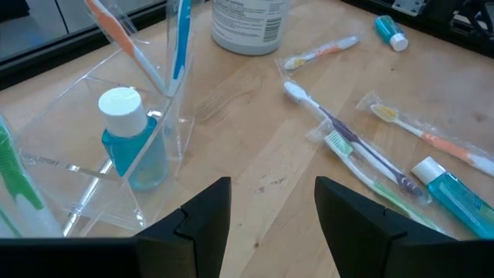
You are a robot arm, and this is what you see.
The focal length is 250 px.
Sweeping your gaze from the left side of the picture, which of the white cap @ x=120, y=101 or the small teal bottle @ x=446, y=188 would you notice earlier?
the white cap
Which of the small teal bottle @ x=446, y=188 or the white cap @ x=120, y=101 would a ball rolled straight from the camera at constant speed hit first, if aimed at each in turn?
the white cap
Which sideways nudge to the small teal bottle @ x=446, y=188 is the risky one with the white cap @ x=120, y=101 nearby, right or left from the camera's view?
left
